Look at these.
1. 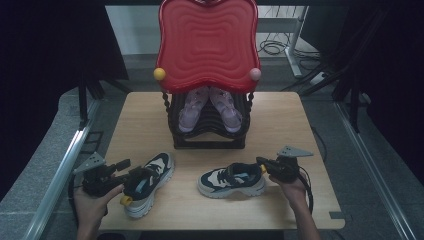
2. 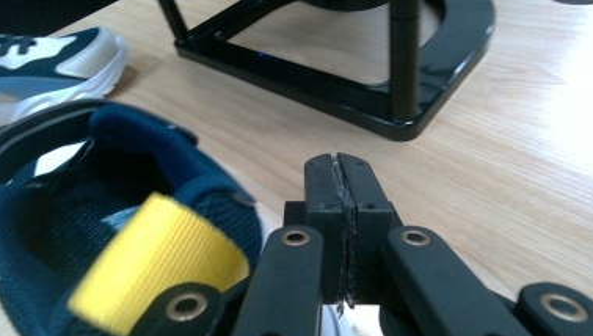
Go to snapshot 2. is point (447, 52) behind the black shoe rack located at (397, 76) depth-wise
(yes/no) yes
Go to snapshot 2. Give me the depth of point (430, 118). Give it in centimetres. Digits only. 21.4
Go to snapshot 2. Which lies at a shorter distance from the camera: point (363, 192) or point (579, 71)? point (363, 192)
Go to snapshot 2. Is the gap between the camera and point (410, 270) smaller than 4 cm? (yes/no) no
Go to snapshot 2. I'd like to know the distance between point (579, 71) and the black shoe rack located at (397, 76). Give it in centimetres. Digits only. 13.8
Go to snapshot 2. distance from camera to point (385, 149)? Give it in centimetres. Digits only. 20.9
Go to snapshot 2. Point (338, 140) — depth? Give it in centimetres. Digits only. 22.3
